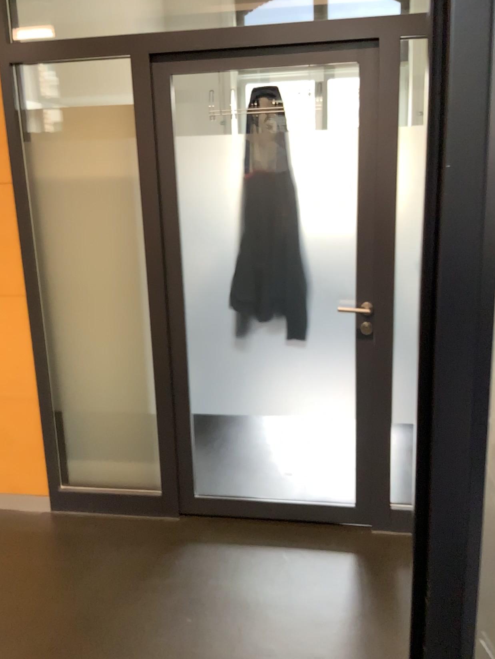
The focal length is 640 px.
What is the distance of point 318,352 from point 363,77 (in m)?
1.13

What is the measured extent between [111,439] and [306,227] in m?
1.43

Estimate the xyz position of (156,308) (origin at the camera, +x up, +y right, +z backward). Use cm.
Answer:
(9, -40, -281)

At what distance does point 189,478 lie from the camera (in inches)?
122

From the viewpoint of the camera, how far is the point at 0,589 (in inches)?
101

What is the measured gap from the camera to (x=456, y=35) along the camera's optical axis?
0.71 meters

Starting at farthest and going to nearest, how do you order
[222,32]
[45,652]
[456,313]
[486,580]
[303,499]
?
1. [303,499]
2. [222,32]
3. [45,652]
4. [486,580]
5. [456,313]

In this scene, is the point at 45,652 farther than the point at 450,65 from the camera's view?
Yes

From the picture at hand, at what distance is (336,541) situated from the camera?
9.28ft

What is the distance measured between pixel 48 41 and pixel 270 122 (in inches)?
39.5

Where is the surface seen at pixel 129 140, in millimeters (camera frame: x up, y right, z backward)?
(819, -510, -2768)

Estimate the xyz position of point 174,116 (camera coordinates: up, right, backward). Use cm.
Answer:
(88, -30, -264)

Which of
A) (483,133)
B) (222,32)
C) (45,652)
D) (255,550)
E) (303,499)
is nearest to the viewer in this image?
(483,133)

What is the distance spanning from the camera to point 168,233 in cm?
274

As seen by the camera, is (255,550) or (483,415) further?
(255,550)

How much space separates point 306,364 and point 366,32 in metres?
1.35

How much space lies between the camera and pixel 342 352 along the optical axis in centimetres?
278

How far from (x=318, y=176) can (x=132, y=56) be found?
2.94ft

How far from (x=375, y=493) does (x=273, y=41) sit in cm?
196

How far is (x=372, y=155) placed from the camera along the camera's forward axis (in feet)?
8.28

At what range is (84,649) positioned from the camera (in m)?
2.24

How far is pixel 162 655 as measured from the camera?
2.20 meters

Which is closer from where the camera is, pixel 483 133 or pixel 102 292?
pixel 483 133
